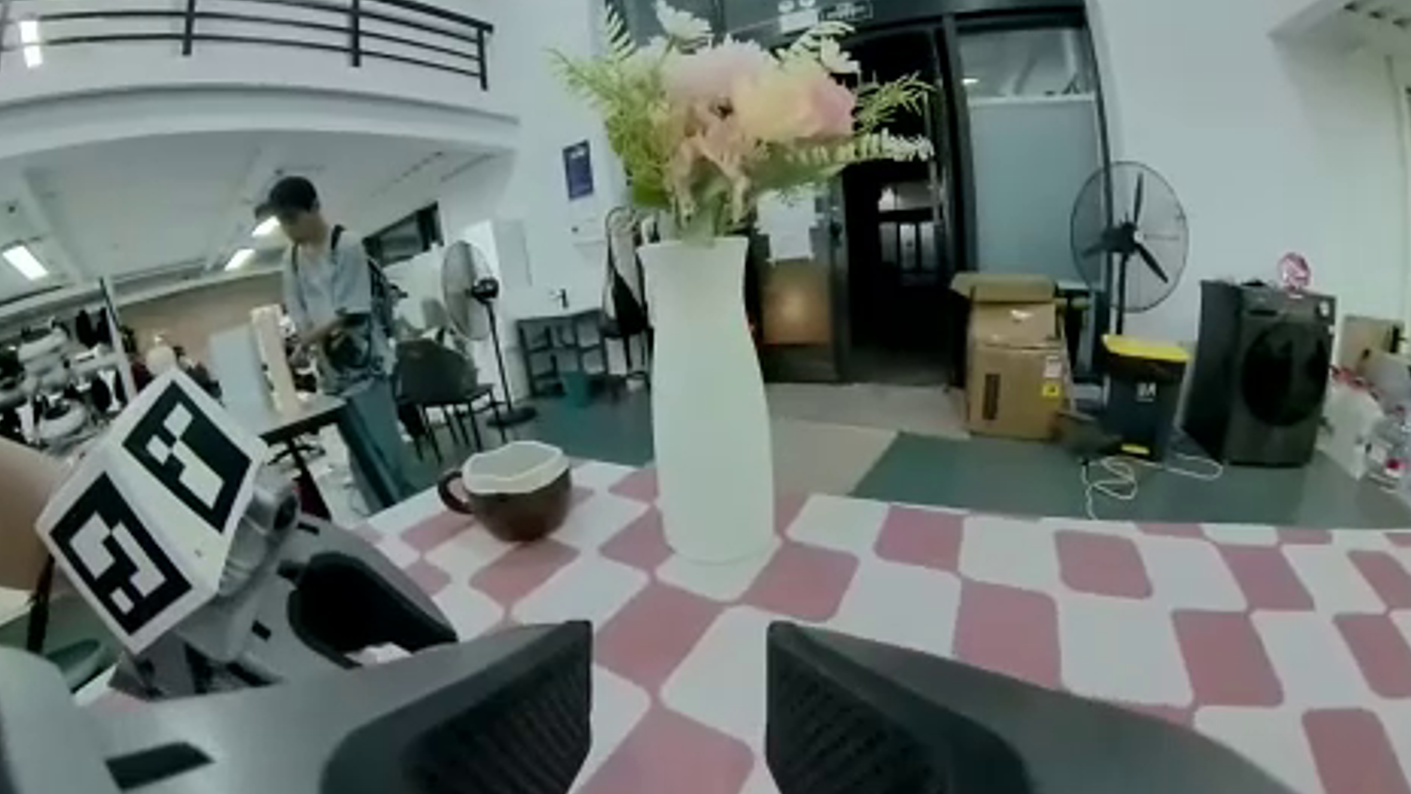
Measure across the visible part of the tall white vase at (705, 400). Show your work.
Real size ≈ 8.0 cm
Endpoints: (651, 405), (764, 396)
Size in the image = √((764 − 651)² + (405 − 396)²) = 113 px
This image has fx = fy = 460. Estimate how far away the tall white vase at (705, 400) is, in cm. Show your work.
Depth = focal length × real size / size in the image = 460 × 8.0 / 113 = 32.6 cm
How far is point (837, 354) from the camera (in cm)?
325.0
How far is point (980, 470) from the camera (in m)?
1.85
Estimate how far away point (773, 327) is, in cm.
345.0
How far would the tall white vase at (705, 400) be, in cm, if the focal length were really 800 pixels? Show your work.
Depth = focal length × real size / size in the image = 800 × 8.0 / 113 = 56.6 cm
